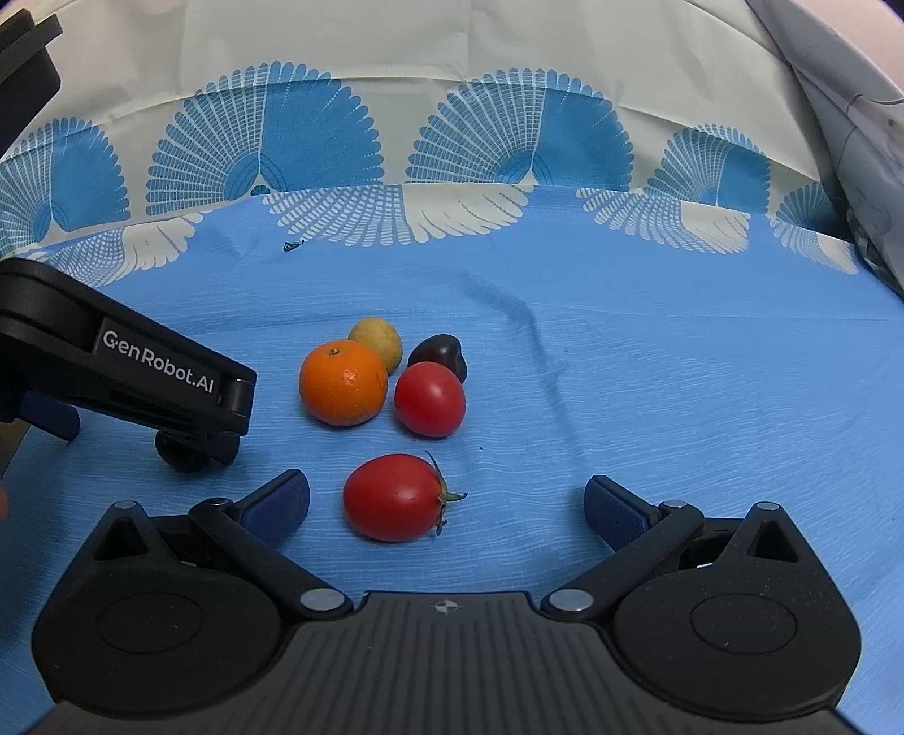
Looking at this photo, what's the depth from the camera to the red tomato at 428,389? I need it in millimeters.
166 millimeters
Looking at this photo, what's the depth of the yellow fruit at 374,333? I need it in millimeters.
198 millimeters
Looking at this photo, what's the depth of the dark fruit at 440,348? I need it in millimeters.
191 millimeters
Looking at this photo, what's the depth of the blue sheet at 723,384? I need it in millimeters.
202 millimeters
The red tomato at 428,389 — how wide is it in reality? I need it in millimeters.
29 millimeters
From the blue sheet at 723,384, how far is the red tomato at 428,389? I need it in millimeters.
166 millimeters
